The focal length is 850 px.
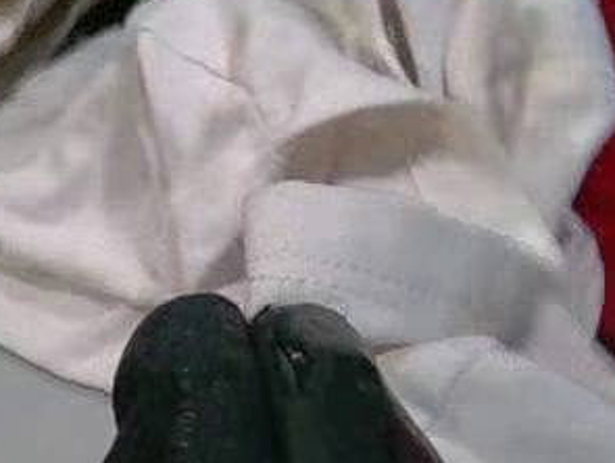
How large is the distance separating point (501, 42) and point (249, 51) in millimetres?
58

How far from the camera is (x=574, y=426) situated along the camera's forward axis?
0.377 ft

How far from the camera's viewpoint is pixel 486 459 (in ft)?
0.364

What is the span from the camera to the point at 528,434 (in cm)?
11.3

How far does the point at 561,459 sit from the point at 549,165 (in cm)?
7.3

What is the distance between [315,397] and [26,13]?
292mm

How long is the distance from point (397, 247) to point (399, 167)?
0.206 feet

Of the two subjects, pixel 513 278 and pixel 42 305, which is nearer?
pixel 513 278

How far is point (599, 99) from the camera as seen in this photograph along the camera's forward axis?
169 millimetres

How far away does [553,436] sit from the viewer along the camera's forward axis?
4.47 inches

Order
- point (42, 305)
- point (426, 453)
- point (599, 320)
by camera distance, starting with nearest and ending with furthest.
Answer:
point (426, 453)
point (599, 320)
point (42, 305)

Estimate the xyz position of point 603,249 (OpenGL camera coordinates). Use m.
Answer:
(0.059, -0.004, -0.181)

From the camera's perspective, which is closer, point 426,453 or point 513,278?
point 426,453

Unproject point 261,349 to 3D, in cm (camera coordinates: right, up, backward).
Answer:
(-0.5, -1.2, -8.4)

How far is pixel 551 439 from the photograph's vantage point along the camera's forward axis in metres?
0.113

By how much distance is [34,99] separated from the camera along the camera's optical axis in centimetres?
32.2

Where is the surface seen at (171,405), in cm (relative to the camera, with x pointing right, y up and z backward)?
(-1.2, -1.5, -7.0)

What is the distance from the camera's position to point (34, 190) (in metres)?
0.274

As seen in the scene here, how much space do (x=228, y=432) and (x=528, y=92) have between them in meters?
0.127

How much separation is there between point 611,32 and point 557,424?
10.5 cm

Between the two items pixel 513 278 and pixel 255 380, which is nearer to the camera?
pixel 255 380

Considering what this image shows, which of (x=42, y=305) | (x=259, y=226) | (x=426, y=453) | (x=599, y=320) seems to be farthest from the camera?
(x=42, y=305)

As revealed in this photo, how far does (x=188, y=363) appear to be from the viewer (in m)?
0.077
